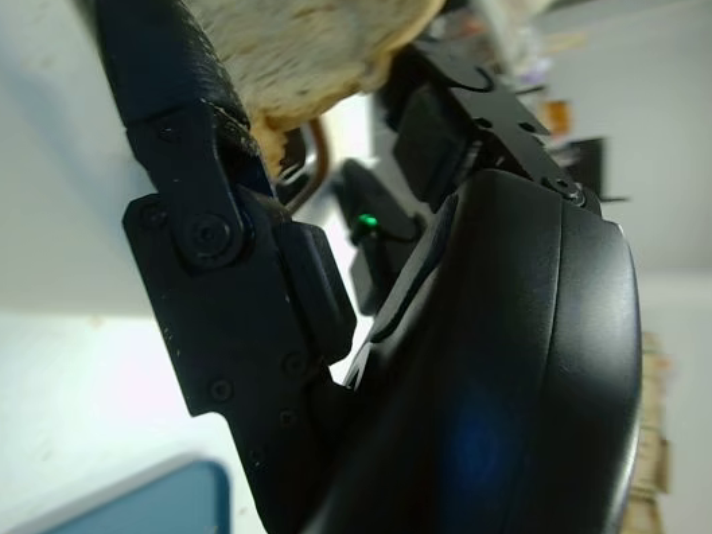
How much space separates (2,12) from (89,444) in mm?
251

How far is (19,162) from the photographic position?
0.22m

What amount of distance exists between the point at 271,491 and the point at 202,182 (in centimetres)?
5.8

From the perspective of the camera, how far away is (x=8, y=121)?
215 mm

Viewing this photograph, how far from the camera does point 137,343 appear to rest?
0.930ft

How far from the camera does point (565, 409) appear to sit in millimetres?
59

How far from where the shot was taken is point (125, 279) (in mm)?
278

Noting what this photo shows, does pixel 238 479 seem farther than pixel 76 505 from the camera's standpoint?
Yes

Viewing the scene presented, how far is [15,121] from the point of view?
21.8 centimetres

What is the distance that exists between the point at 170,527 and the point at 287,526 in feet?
0.95

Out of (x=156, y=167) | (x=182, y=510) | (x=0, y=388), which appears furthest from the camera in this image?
(x=182, y=510)

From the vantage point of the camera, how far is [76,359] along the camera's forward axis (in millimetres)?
248

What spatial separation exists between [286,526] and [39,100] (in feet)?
0.88

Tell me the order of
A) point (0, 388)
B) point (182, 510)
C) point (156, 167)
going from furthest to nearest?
point (182, 510)
point (0, 388)
point (156, 167)

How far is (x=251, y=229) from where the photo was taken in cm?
7.5

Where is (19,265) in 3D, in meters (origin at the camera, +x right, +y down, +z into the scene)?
(-0.186, -0.001, 0.222)

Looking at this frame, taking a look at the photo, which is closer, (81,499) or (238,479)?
(81,499)

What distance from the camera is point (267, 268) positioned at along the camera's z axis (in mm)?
74

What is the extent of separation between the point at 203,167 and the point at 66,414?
0.812 ft

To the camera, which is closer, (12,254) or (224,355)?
(224,355)

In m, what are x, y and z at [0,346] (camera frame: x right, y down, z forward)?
(-0.191, 0.043, 0.215)

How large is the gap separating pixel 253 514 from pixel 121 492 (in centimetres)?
14.8

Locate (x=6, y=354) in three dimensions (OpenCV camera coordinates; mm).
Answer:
(-190, 48, 217)
